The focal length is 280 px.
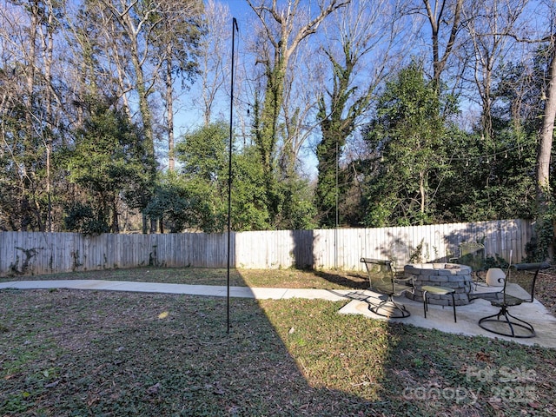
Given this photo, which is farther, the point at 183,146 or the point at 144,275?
the point at 183,146

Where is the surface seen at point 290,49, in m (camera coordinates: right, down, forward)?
(0.65, -8.21, 14.52)

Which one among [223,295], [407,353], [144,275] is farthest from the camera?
[144,275]

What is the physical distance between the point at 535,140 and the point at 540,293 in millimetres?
5713

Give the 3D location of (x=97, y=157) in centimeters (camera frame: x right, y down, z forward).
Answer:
(-738, -208, 1154)

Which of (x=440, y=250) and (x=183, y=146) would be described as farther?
(x=183, y=146)

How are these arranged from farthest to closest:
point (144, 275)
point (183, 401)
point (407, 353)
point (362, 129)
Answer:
point (362, 129) → point (144, 275) → point (407, 353) → point (183, 401)

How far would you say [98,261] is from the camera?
10.8 meters

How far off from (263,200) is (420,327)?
29.0ft

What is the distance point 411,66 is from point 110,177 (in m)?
12.9

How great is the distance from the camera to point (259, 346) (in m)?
3.40

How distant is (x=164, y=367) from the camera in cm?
284

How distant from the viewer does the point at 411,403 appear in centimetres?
229

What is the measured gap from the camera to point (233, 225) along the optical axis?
38.3 feet

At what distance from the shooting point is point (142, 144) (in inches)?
526

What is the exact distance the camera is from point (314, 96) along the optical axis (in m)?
17.8

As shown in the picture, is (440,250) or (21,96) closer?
(440,250)

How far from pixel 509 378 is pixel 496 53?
1312cm

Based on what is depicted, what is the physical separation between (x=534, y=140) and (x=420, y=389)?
996 centimetres

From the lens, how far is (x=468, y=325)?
155 inches

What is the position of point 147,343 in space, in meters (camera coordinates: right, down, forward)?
(-1.59, 1.64, 3.43)

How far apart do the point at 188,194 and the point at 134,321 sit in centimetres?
819

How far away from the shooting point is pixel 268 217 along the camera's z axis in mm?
11852
